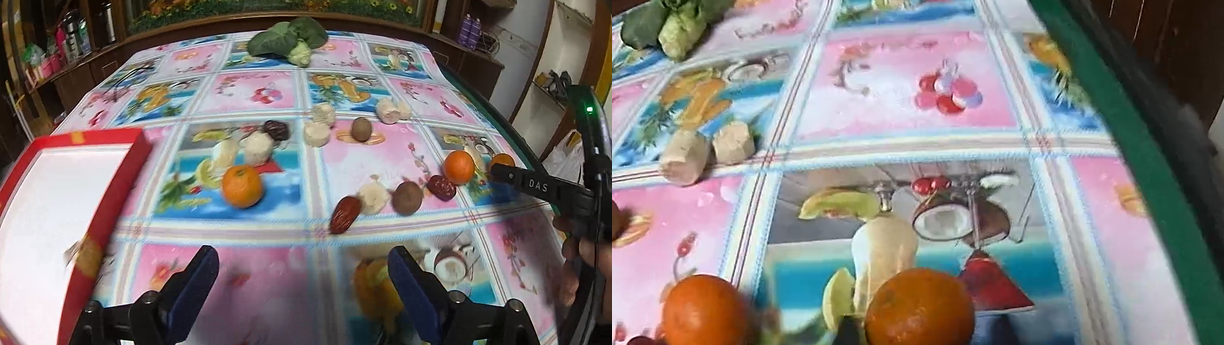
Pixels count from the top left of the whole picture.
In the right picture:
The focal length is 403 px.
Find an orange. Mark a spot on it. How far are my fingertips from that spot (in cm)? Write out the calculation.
Where the fingertips would meet: at (925, 338), depth ≈ 12.9 cm
Orange: at (919, 322), depth ≈ 11.0 cm
Forward = object depth − fingertip depth = 11.0 − 12.9 = -1.9 cm
Right of the fingertips ≈ -0.2 cm
Down from the fingertips ≈ -1.0 cm
Distance = √(forward² + right² + down²) = √((-1.9)² + (-0.2)² + (-1.0)²) = 2.2 cm
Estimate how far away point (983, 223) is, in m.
0.169
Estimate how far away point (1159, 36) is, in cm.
98.1
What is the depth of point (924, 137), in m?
0.205
